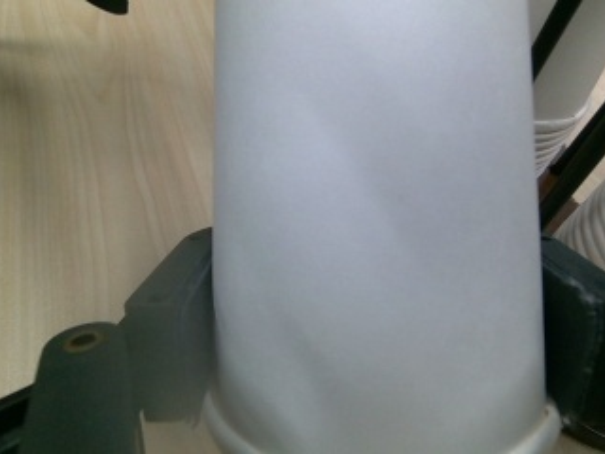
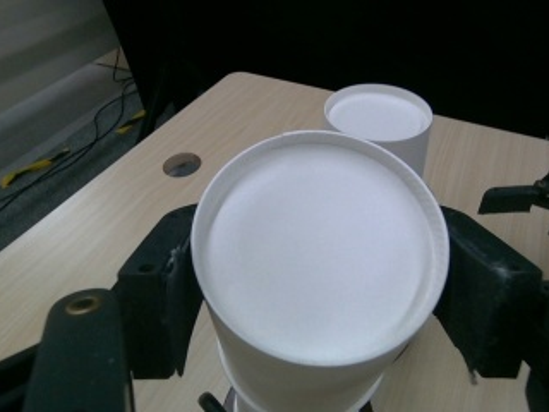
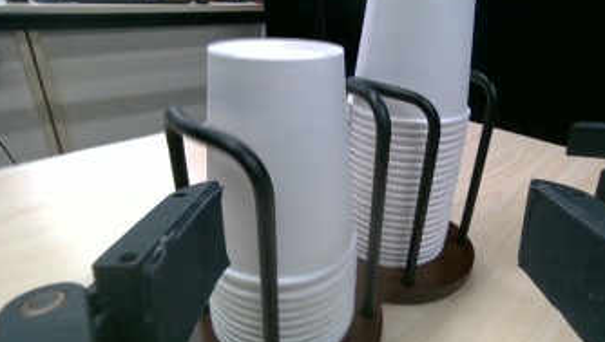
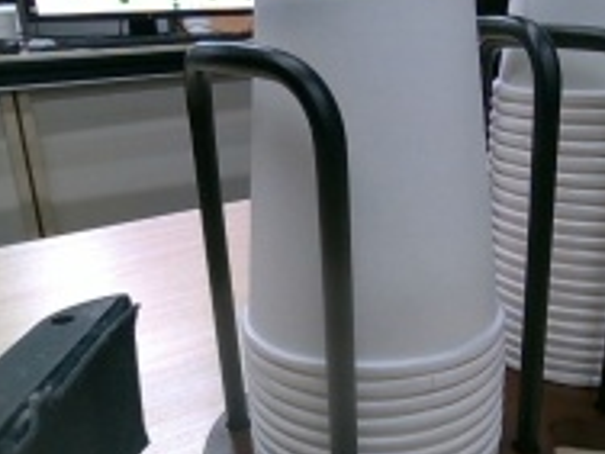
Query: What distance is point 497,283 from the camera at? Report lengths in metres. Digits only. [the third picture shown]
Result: 0.253
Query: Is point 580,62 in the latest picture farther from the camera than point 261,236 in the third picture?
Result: Yep
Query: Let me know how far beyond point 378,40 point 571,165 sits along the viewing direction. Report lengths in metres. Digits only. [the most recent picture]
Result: 0.061
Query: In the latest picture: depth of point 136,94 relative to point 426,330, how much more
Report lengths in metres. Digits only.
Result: 1.448
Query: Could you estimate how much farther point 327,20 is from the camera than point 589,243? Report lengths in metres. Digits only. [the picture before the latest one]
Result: 1.280
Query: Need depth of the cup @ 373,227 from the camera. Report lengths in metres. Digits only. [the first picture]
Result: 0.060
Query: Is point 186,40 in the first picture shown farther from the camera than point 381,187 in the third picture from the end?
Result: Yep
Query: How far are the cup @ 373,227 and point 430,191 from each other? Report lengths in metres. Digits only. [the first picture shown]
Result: 0.010
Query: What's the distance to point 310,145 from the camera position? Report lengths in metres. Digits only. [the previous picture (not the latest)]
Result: 0.150
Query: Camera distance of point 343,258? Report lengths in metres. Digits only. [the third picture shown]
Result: 0.179
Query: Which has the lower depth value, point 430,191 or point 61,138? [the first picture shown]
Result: point 430,191
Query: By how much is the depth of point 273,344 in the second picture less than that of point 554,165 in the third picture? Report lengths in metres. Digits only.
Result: 0.347
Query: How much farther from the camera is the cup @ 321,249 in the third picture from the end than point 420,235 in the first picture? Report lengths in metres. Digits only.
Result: 0.022
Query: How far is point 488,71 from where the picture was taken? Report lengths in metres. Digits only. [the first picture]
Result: 0.061
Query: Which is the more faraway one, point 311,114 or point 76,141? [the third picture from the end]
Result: point 76,141
